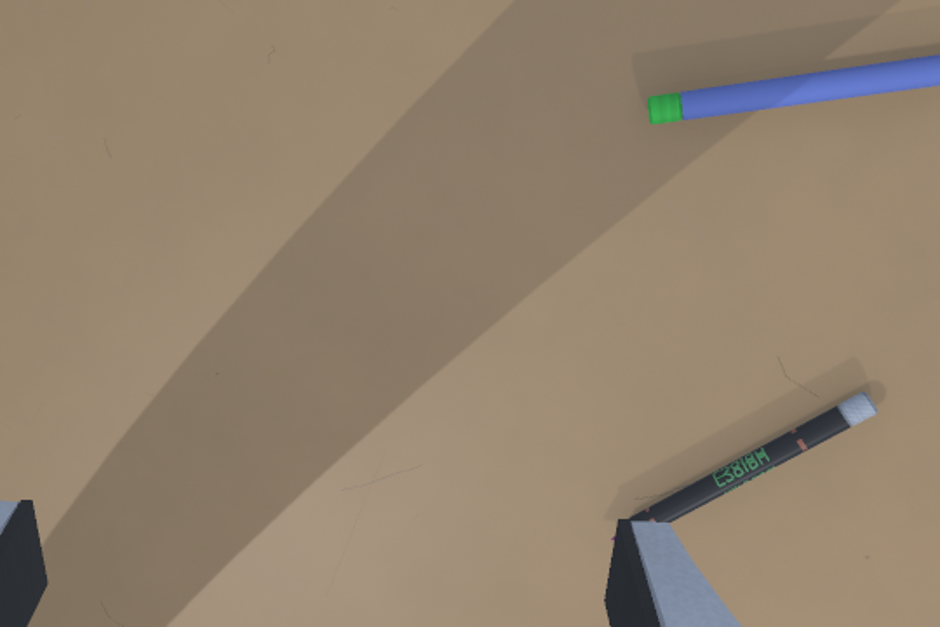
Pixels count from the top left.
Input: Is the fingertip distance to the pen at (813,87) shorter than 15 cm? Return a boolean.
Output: false
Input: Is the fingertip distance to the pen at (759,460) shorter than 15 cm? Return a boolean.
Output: false
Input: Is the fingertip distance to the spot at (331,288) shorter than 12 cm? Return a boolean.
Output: false
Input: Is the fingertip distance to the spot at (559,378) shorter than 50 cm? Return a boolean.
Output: true
